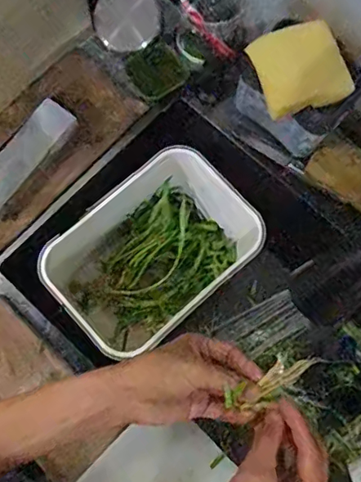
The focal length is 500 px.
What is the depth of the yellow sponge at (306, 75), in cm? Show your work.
Edges: (260, 86), (341, 54)
True size ≈ 10.3 cm
Size in pixels = sqrt((341 - 260)^2 + (86 - 54)^2) = 87 px
Depth = focal length * true size / size in pixels = 500 * 10.3 / 87 = 59.2 cm
